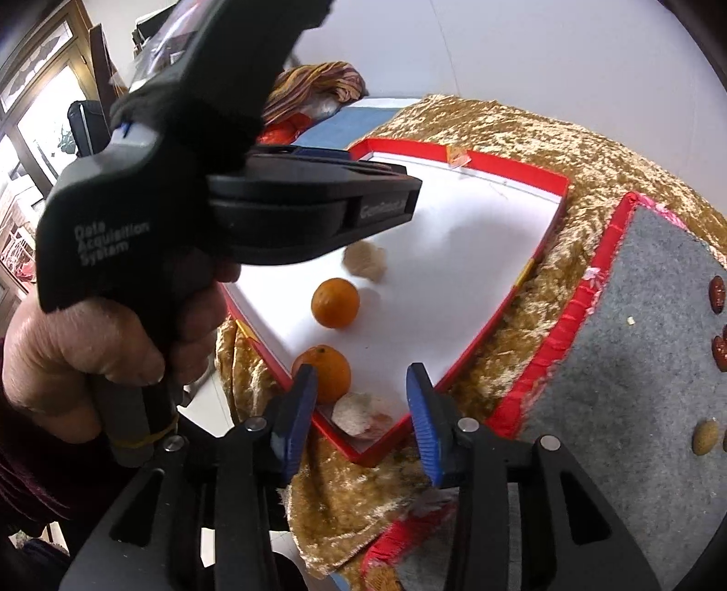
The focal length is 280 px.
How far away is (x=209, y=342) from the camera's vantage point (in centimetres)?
10.3

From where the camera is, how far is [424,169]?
0.290m

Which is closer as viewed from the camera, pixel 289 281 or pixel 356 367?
pixel 356 367

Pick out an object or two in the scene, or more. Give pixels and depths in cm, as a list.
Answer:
- pale fruit (359, 414): 13.5 cm
- blurred tan fruit (363, 260): 22.0 cm

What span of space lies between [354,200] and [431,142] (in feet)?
1.064

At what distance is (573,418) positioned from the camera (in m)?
0.103

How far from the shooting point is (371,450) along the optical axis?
0.114m

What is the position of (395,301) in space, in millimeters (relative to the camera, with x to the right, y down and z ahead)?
(22, 4, 193)

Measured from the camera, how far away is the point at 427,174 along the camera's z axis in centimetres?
28.2

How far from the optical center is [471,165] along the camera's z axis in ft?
0.821

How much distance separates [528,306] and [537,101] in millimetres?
348

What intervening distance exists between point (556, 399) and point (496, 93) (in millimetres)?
445

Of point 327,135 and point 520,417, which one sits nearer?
point 520,417

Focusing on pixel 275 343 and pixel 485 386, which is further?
pixel 275 343

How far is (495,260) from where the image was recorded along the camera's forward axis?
18.7 cm

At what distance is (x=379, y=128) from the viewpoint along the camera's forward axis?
16.17 inches

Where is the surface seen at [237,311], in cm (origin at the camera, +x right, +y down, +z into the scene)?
(-10.6, 1.3, 22.2)

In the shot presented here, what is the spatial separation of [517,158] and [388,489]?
0.319 metres
